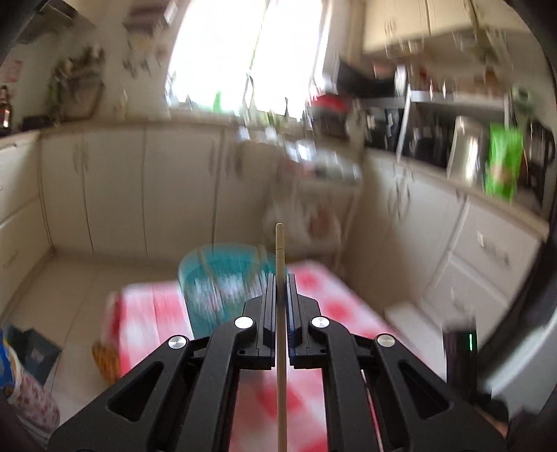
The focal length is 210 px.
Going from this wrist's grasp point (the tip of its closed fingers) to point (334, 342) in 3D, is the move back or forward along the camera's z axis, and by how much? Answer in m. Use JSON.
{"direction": "back", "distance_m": 0.065}

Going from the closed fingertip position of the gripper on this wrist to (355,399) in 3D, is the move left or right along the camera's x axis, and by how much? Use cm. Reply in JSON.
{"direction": "right", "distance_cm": 2.1}

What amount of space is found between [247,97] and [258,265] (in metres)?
1.465

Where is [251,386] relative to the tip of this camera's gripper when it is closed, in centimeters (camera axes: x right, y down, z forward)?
(-3.7, 19.6, 11.4)

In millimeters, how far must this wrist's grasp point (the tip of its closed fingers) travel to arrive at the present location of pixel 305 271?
435

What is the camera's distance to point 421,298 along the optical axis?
701mm

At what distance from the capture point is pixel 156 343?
0.265 meters

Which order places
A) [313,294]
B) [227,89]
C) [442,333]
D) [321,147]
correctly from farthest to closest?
[227,89] > [321,147] > [442,333] > [313,294]

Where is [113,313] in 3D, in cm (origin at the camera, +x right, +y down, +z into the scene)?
(-37.4, 19.9, 35.2)

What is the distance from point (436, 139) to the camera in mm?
815

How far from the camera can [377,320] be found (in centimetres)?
40.7

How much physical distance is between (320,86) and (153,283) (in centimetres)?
157.5

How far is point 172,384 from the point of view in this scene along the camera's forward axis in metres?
0.045

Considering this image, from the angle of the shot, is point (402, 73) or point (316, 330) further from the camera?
point (402, 73)

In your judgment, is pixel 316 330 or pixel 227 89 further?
pixel 227 89

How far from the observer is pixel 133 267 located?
99.0 cm

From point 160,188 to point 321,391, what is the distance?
100.2cm

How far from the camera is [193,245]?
107.8 cm

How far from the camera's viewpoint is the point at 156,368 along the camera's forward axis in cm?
5.1

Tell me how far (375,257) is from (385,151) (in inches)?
25.24

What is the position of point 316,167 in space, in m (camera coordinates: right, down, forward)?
(0.152, -0.229, 0.812)

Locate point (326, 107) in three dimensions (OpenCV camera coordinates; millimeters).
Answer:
(304, -741, 1165)

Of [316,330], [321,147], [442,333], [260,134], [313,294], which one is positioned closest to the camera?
[316,330]

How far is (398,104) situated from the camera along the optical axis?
38.63 inches

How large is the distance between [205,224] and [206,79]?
1.075m

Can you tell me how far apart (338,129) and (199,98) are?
0.994 metres

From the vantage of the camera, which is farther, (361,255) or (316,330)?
(361,255)
